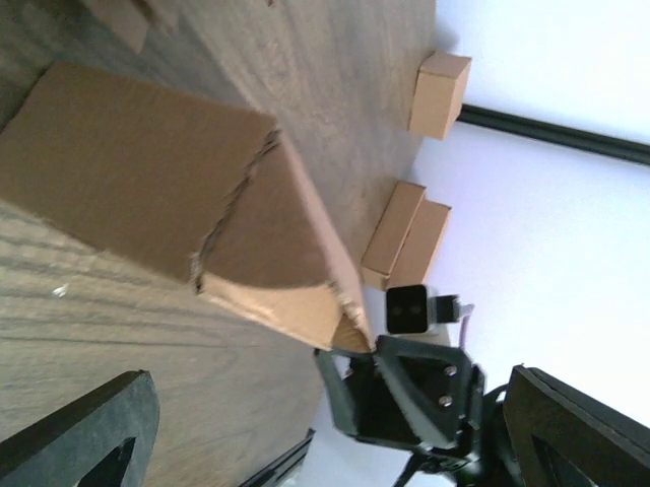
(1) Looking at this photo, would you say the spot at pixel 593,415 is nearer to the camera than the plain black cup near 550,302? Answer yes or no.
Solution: no plain black cup in this image
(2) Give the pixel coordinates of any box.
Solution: 173,193
